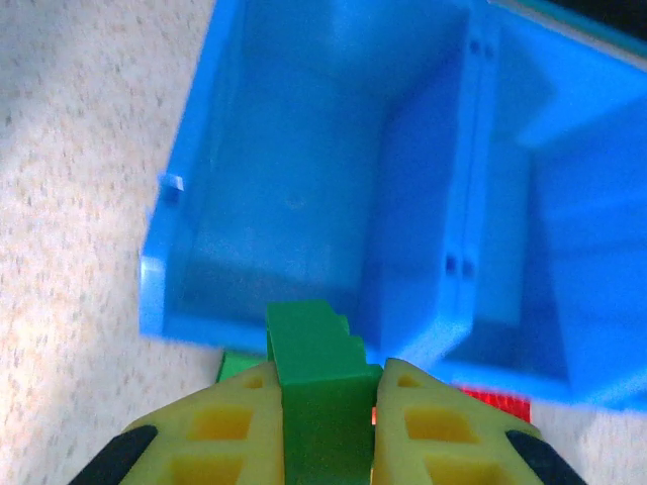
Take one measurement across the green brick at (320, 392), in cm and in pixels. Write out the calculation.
Physical size ~ 1.8 cm
Edges: (282, 394), (375, 391)
Apparent size = sqrt((375 - 282)**2 + (394 - 391)**2) = 93 px
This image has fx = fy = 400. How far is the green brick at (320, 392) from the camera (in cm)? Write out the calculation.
Depth = focal length * physical size / apparent size = 400 * 1.8 / 93 = 7.7 cm
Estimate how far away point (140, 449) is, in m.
0.057
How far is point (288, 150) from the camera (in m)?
0.305
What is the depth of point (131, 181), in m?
0.273
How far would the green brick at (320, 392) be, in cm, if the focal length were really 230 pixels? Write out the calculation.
Depth = focal length * physical size / apparent size = 230 * 1.8 / 93 = 4.5 cm
